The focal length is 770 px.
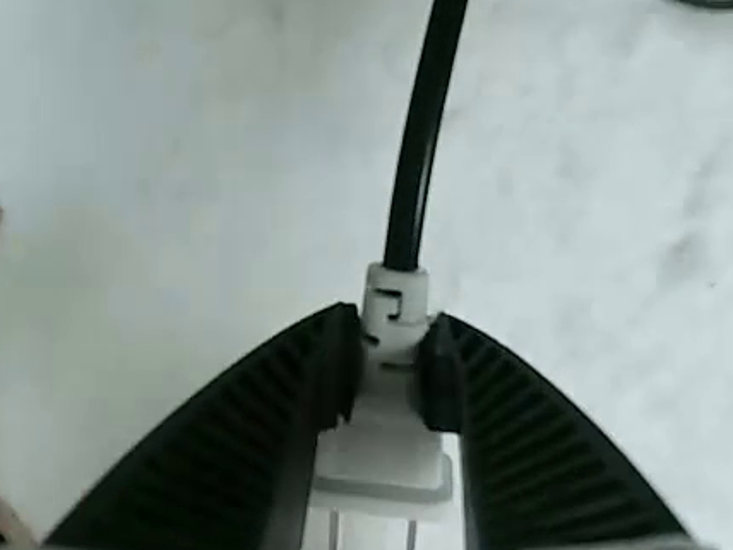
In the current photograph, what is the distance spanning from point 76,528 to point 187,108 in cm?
16.1

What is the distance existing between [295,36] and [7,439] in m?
0.145

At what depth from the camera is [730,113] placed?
233mm

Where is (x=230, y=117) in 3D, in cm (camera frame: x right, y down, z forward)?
(-4.0, -4.7, 23.2)

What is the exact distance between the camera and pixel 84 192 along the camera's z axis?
23.3cm

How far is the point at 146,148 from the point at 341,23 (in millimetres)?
69

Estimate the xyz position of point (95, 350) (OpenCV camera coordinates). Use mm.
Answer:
(-79, 22, 236)

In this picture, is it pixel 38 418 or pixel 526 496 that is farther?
pixel 38 418

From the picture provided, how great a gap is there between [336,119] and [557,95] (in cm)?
6.8

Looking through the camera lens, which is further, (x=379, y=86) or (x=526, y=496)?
(x=379, y=86)

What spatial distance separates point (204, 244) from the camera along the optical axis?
0.235m

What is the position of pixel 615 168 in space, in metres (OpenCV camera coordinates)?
(0.078, -0.033, 0.234)

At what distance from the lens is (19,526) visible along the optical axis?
0.239 meters

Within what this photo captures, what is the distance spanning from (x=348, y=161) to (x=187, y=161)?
47 millimetres

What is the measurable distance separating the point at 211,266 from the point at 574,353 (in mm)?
115

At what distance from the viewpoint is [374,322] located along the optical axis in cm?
13.7

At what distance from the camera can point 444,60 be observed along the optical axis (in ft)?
0.434

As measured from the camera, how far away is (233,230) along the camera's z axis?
9.24 inches

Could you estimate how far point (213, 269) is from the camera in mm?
235

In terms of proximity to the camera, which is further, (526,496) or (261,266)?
(261,266)

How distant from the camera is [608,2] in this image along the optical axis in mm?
229
